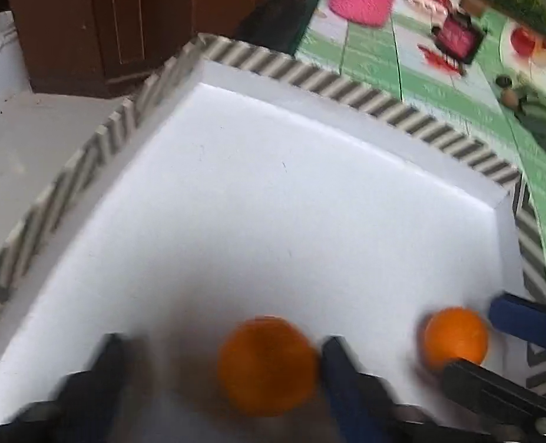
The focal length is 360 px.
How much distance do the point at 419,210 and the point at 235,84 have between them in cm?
13.7

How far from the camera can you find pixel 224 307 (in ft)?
0.467

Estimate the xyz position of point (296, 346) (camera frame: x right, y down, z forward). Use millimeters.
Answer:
(8, 39, 111)

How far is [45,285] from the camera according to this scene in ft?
0.411

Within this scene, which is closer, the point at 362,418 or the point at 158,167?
the point at 362,418

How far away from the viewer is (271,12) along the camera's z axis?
1.176 feet

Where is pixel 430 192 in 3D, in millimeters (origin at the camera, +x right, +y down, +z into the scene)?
(101, -20, 216)

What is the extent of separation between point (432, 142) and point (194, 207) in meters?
0.150

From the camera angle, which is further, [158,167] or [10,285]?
[158,167]

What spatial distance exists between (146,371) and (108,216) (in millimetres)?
73

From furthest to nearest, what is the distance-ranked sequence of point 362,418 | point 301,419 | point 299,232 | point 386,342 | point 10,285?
point 299,232 > point 386,342 > point 301,419 > point 10,285 > point 362,418

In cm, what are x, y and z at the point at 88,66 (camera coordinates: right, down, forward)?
(-71.3, -64.5, 123.0)

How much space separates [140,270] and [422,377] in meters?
0.133

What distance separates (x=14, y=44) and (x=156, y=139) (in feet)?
5.267

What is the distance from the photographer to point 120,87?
1.376 m

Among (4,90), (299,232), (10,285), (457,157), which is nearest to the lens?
(10,285)

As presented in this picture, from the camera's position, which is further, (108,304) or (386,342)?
(386,342)

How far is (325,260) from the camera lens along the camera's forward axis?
0.549 feet

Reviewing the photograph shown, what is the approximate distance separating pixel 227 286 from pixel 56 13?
1.432m

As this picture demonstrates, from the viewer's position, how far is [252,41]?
0.298m

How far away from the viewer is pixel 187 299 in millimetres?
140

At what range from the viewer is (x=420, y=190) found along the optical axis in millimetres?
215

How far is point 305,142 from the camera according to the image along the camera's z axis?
21.2cm
